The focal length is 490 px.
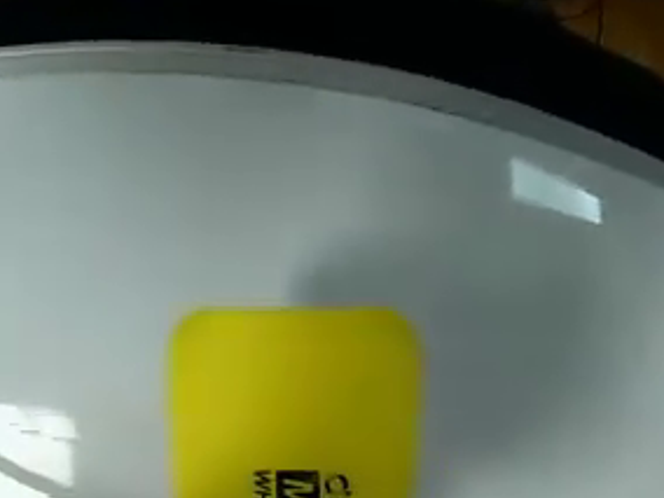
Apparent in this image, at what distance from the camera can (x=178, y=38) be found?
0.189 m

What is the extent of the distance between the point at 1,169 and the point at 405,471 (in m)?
0.186

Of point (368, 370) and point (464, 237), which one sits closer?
point (368, 370)

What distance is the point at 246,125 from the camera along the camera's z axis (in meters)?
0.186

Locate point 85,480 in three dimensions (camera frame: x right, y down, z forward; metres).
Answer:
(-0.091, 0.082, 0.150)

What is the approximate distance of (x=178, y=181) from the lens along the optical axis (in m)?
0.178

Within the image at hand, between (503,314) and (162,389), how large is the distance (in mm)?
136

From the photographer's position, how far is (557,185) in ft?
0.679

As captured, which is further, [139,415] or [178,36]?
[178,36]

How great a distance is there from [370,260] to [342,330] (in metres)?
0.099

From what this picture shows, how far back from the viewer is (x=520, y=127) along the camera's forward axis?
209 mm

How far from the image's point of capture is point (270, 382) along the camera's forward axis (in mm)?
84

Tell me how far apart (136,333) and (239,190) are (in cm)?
6.4

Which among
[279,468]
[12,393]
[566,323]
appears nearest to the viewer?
[279,468]

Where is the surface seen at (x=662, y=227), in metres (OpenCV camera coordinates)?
(0.173, -0.020, 0.218)

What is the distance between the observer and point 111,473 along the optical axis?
0.502ft

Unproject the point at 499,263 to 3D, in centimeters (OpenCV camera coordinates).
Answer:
(6.8, 0.4, 19.4)

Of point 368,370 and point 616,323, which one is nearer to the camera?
point 368,370

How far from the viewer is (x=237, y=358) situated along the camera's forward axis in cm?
8.4

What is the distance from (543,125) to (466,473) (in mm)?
158

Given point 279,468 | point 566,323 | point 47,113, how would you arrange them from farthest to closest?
1. point 566,323
2. point 47,113
3. point 279,468

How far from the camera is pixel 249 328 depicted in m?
0.085

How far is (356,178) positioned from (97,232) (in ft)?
0.328
